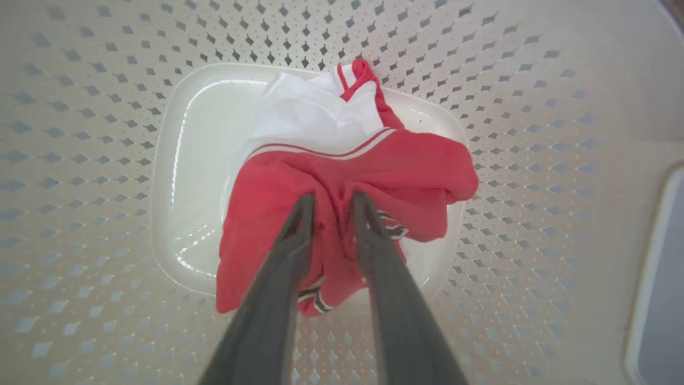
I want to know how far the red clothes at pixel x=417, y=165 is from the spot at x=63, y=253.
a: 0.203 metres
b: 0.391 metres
a
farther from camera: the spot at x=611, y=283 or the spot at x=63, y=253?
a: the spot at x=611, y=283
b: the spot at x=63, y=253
b
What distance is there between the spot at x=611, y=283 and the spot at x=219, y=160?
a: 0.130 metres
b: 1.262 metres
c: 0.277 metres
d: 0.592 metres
c
